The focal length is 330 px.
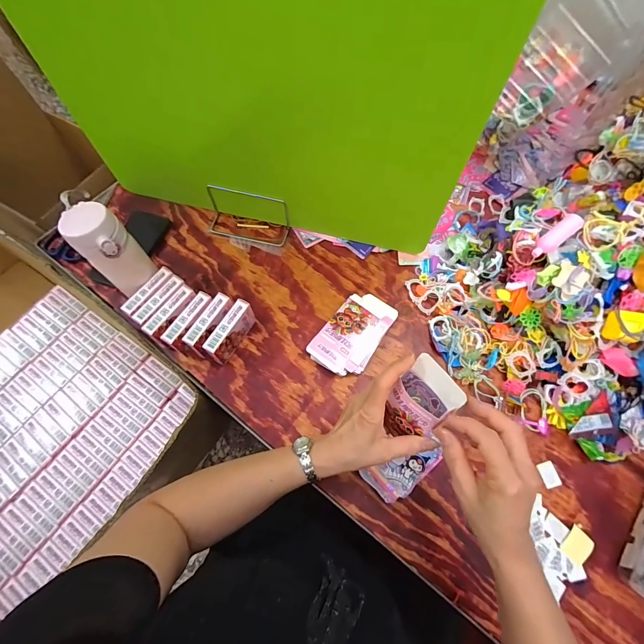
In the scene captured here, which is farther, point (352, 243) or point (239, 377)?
point (352, 243)

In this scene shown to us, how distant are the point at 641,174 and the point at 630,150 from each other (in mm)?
38

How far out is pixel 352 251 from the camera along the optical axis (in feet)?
2.07

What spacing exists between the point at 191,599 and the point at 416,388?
318 millimetres

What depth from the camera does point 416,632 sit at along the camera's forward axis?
1.516 ft

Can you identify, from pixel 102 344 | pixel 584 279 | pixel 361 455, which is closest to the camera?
pixel 361 455

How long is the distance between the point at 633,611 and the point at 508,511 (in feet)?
1.09

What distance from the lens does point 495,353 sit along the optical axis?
53.9 cm

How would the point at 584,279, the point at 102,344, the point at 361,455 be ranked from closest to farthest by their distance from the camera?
the point at 361,455 → the point at 584,279 → the point at 102,344

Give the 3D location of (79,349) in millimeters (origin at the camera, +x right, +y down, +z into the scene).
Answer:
(-503, 57, 693)

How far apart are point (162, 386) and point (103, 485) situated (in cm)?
18.9

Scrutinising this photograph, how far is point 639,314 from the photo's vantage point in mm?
466

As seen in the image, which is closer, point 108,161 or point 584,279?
point 584,279

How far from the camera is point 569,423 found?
0.50 metres

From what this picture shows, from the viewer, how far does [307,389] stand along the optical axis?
535 mm

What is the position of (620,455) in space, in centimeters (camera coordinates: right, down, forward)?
(43.9, 19.6, 49.0)

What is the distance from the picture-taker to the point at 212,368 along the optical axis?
55.0 cm

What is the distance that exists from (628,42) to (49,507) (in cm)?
120.6

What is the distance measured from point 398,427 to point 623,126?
0.57 m

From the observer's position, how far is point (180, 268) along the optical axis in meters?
0.62

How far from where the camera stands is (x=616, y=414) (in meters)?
0.50

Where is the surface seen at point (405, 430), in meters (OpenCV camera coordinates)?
(0.096, 0.124, 0.384)

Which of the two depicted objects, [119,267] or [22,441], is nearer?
[119,267]
